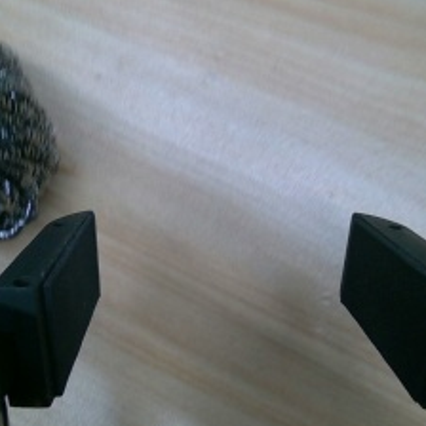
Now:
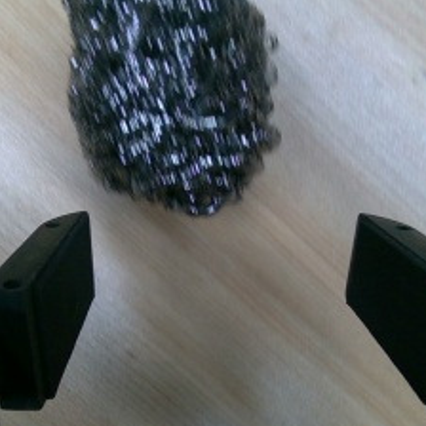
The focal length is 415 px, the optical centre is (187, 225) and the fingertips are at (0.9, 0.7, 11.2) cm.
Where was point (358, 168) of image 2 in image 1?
[177, 170]
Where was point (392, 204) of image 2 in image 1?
[223, 194]
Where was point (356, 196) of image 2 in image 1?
[184, 197]
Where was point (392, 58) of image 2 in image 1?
[178, 72]
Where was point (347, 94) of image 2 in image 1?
[147, 110]
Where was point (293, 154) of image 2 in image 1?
[111, 175]
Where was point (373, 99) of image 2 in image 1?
[173, 108]
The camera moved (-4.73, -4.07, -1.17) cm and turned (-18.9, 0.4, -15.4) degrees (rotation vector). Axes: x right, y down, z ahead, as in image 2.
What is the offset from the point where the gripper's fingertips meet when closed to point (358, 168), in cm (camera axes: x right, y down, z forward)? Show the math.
Match in image 1: (177, 170)
Lens distortion: small
With the camera's turn undone = (177, 170) rotated by (18.9, -0.4, 15.4) degrees = (209, 19)
Parallax in x = 209 − 358 = -149 px
Pixels from centre = 209 − 187 = 22 px
Depth = (focal length × move right − pixels from centre × move ahead) ÷ parallax = (415 × (-4.73) − 22 × (-1.17)) ÷ (-149) = (-1962.95 − (-25.74)) ÷ (-149) = -1937.21 ÷ (-149) = 13.0 cm
Right of the camera = (x − centre x) × depth ÷ focal length = (358 − 187) × 13.0 ÷ 415 = 5.4 cm
Down from the camera = (y − centre y) × depth ÷ focal length = (168 − 225) × 13.0 ÷ 415 = -1.8 cm
From the fingertips = (right, down, depth) − fingertips = (5.4, -1.8, 13.0) − (0.9, 0.7, 11.2) = (4.5, -2.5, 1.8) cm
Would the fingertips close on that exact spot? no
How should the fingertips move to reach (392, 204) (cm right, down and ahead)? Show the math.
Match in image 1: (223, 194)
Lens distortion: small
With the camera's turn undone = (223, 194) rotated by (18.9, -0.4, 15.4) degrees = (250, 61)
Parallax in y = 61 − 204 = -143 px
Pixels from centre = 61 − 225 = -164 px
Depth = (focal length × move down − pixels from centre × move ahead) ÷ parallax = (415 × (-4.07) − (-164) × (-1.17)) ÷ (-143) = (-1689.05 − 191.88) ÷ (-143) = -1880.93 ÷ (-143) = 13.2 cm
Right of the camera = (x − centre x) × depth ÷ focal length = (392 − 187) × 13.2 ÷ 415 = 6.5 cm
Down from the camera = (y − centre y) × depth ÷ focal length = (204 − 225) × 13.2 ÷ 415 = -0.7 cm
From the fingertips = (right, down, depth) − fingertips = (6.5, -0.7, 13.2) − (0.9, 0.7, 11.2) = (5.6, -1.4, 2.0) cm
Would the fingertips close on that exact spot? no
